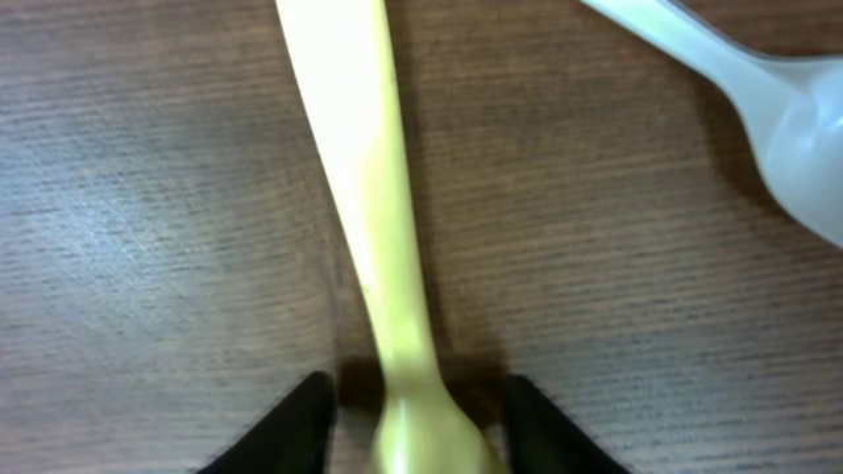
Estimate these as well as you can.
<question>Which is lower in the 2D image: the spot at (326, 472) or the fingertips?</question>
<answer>the spot at (326, 472)</answer>
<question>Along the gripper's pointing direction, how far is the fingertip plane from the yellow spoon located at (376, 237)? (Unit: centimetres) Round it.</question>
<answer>1</answer>
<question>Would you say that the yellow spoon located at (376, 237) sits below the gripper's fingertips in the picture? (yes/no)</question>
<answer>no</answer>
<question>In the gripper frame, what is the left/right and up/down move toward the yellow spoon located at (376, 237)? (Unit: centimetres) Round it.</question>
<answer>1 to the left, then 3 up</answer>
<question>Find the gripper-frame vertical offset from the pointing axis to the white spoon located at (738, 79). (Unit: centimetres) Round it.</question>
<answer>6 up</answer>
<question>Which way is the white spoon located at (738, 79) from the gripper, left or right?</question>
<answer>right</answer>
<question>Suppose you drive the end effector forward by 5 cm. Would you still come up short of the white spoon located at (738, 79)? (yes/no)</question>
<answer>no</answer>
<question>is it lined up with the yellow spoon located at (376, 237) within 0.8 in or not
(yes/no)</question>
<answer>no</answer>
